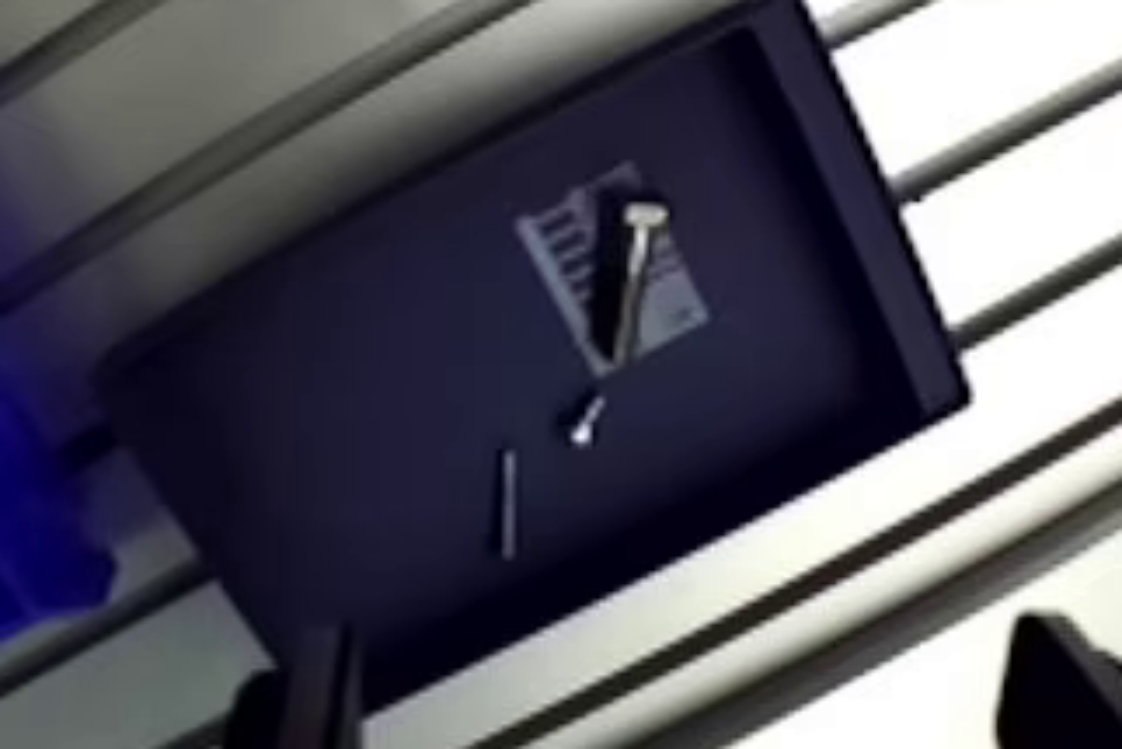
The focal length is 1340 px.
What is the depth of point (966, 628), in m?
0.402
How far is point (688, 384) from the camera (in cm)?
37.4
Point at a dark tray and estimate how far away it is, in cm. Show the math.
Location: (325, 391)
Edge pixels: (200, 544), (882, 187)
Apparent size = √((882 − 200)² + (544 − 187)²) = 770 px
True size ≈ 20.8 cm
Distance from the camera = focal length × true size ÷ apparent size = 1340 × 20.8 ÷ 770 = 36.2 cm
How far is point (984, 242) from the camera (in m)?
0.369
